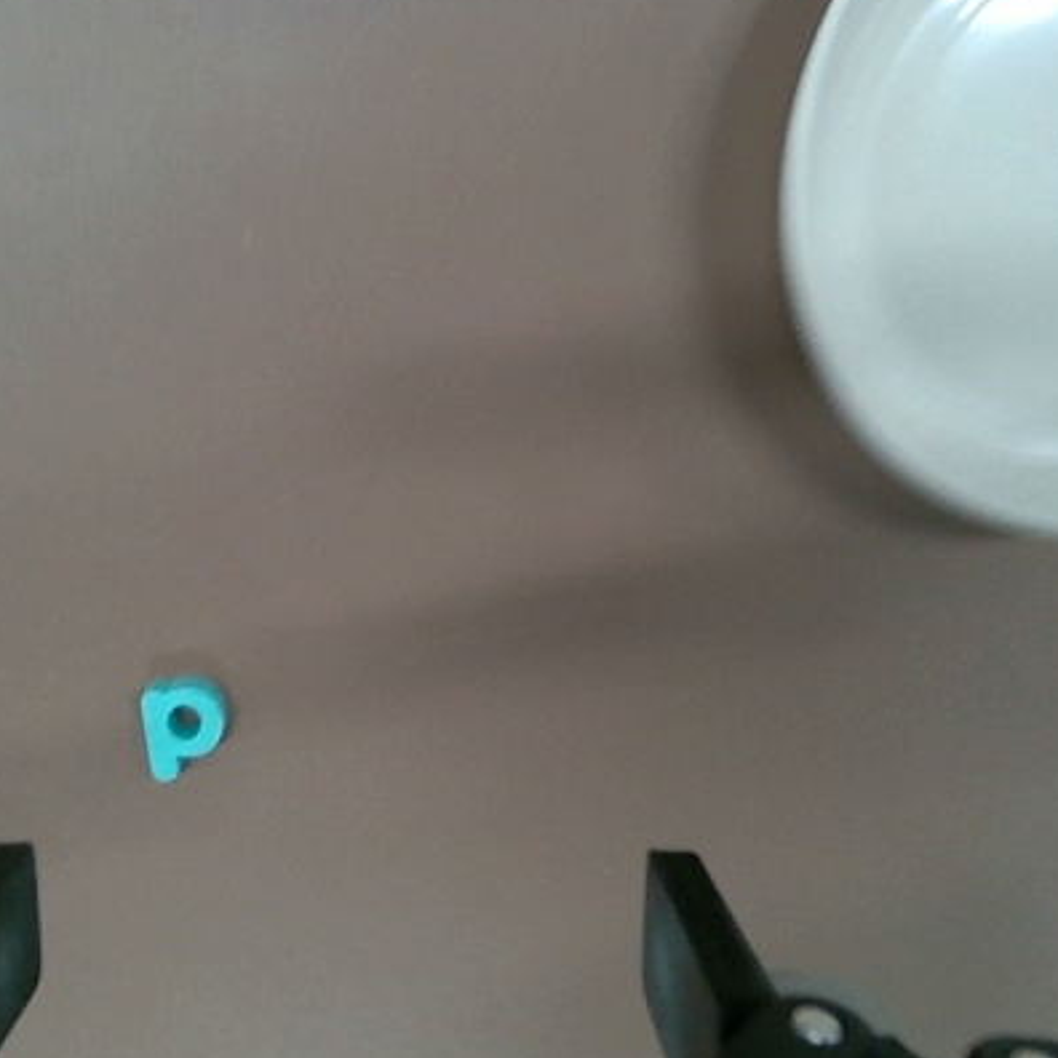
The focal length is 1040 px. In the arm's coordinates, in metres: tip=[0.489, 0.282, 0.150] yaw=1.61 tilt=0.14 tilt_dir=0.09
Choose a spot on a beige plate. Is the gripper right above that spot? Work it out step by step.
Beige plate: pixel (1053, 201)
Spot straight below the gripper: (372, 568)
Offset right in the image ≈ 0.190 m
Offset up in the image ≈ 0.105 m
Image right, in the arm's axes = (cos(yaw), sin(yaw)) = (cos(1.61), sin(1.61)) = (-0.039, 0.999)
Image up, in the arm's axes = (-sin(yaw), cos(yaw)) = (-0.999, -0.039)
Move = offset right · image right + offset up · image up = 0.190 · (-0.039, 0.999) + 0.105 · (-0.999, -0.039) = (-0.112, 0.186) m
Target = tip + move = (0.489, 0.282) + (-0.112, 0.186) = (0.377, 0.468) m
Distance to move = √((-0.112)² + 0.186²) = 0.217 m
Lined up (within 0.02 m)? 0.217 ≥ 0.02, so no
